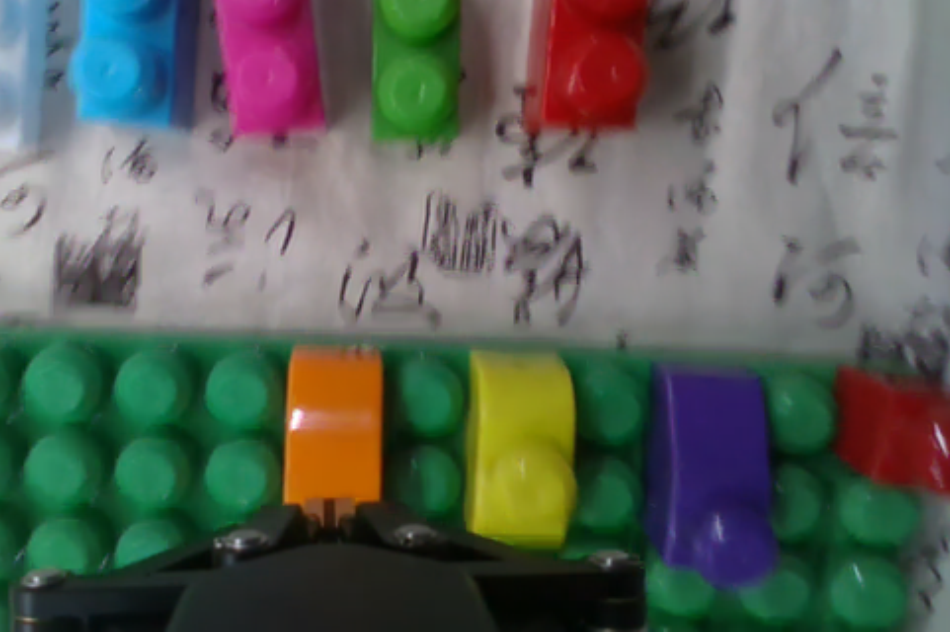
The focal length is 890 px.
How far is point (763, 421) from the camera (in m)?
0.297
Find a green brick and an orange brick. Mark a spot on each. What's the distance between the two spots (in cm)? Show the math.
Green brick: at (413, 42), depth ≈ 30.2 cm
Orange brick: at (334, 423), depth ≈ 29.5 cm
Gap in the image plane ≈ 13.1 cm
Depth gap = 30.2 - 29.5 = 0.7 cm
Straight-line distance = sqrt(gap in the image plane^2 + depth gap^2) = sqrt(13.1^2 + 0.7^2) = 13.1 cm
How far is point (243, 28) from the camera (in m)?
0.283
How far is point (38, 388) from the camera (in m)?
0.307
